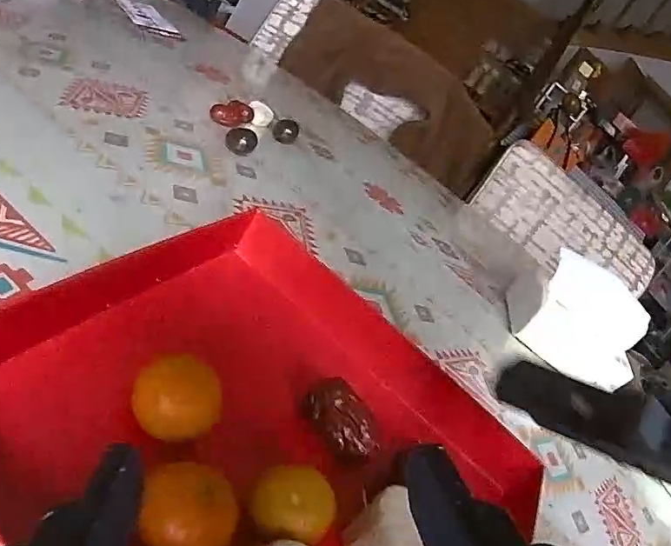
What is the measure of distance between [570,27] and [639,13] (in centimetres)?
124.2

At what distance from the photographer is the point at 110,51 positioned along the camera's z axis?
0.479 m

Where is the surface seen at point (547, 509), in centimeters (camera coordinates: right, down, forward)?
(14.8, 15.5, 31.8)

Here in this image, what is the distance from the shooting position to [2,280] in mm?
208

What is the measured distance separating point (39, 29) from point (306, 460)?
474mm

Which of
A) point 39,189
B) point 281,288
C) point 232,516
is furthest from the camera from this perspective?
point 281,288

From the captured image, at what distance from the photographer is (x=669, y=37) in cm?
374.4

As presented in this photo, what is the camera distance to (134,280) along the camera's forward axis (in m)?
0.235

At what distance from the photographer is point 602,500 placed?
371mm

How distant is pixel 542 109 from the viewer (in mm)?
2665

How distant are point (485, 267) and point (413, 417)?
332 millimetres

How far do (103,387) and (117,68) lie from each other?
366mm

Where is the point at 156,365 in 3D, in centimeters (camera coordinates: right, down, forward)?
(-6.7, 3.4, 19.1)

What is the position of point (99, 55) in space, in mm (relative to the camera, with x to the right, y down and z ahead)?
(-223, -217, 455)

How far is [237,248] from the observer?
1.055 ft

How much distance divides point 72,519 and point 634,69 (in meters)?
4.832

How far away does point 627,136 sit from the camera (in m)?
2.783

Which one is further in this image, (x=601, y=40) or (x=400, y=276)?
(x=601, y=40)

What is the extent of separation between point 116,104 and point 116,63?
0.326 ft

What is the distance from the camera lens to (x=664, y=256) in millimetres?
3489

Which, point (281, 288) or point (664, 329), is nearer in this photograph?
point (281, 288)

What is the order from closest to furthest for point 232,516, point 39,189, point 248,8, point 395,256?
1. point 232,516
2. point 39,189
3. point 395,256
4. point 248,8

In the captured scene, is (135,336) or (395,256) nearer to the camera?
(135,336)
